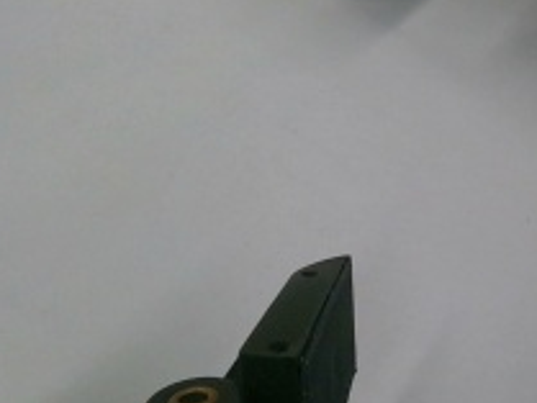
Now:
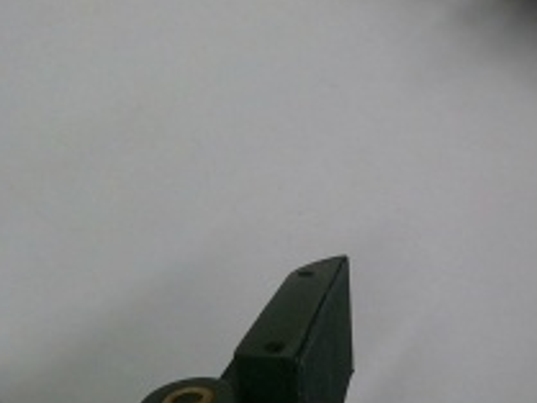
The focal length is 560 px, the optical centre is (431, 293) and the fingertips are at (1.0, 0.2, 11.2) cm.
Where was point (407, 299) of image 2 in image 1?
[405, 317]
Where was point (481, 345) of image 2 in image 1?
[482, 357]
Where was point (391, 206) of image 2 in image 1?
[383, 228]
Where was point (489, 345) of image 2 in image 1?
[490, 356]
